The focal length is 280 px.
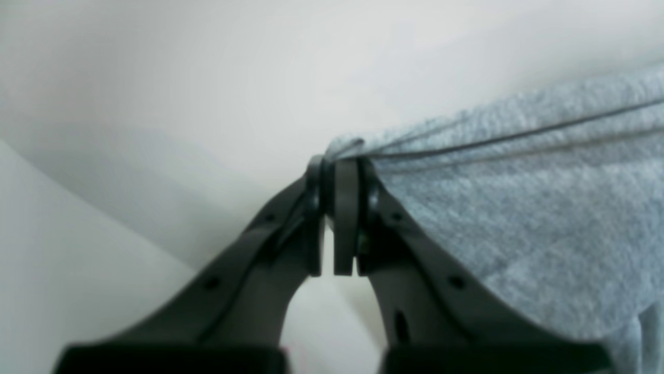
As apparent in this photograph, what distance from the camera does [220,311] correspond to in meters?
0.056

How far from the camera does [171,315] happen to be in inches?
2.13

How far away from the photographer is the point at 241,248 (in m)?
0.072

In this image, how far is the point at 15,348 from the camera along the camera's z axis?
0.416 meters

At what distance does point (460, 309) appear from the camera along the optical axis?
0.181 ft

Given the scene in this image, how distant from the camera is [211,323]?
0.175ft

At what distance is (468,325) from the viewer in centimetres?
5.2
